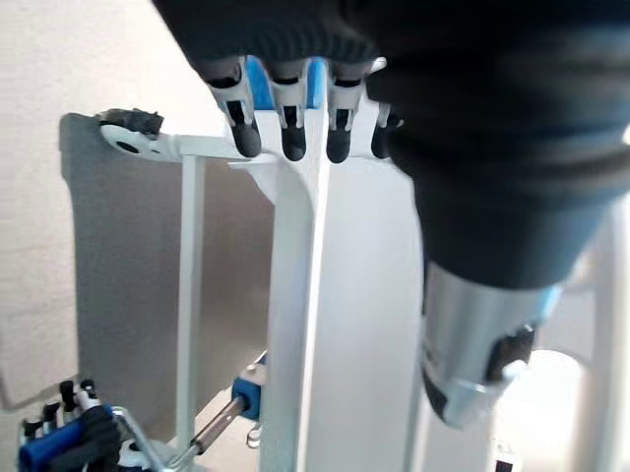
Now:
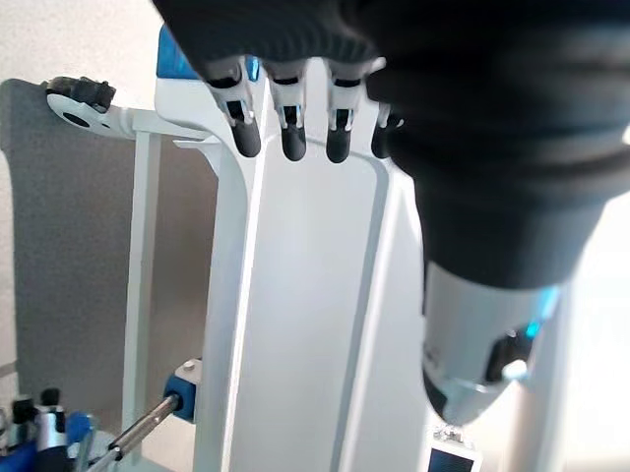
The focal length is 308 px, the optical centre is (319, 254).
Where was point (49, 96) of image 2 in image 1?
[103, 127]
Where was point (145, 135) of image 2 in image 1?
[191, 158]
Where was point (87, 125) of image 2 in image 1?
[137, 151]
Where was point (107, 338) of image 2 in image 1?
[156, 351]
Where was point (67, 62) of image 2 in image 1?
[115, 95]
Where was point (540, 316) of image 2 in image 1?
on the gripper
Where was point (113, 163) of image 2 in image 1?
[158, 185]
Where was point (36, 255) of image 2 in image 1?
[95, 274]
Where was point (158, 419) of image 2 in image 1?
[230, 418]
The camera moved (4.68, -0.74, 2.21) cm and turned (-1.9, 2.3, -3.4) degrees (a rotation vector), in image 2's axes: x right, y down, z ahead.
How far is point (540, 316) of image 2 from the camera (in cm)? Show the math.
Same point in image 1: it moves with the camera, so can't triangulate
Estimated depth ≈ 5.6 cm
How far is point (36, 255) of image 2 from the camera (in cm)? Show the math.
Same point in image 1: (95, 274)
Lens distortion: small
Corrected for the turn = (95, 274) rotated by (1.9, -2.3, 3.4) degrees = (75, 250)
Disparity in x = 75 − 36 = 39 px
Pixels from centre = 75 − 319 = -244 px
Depth = (focal length × move right − pixels from centre × move ahead) / disparity = (308 × 4.68 − (-244) × 2.21) / 39 = (1441.44 − (-539.24)) / 39 = 1980.68 / 39 = 50.8 cm
